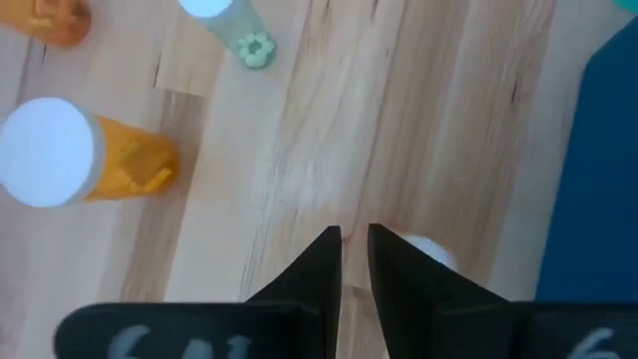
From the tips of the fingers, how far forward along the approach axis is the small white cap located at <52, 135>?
Around 2.5 centimetres.
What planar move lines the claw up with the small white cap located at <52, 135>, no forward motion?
Left 11.4 centimetres, up 3.0 centimetres.
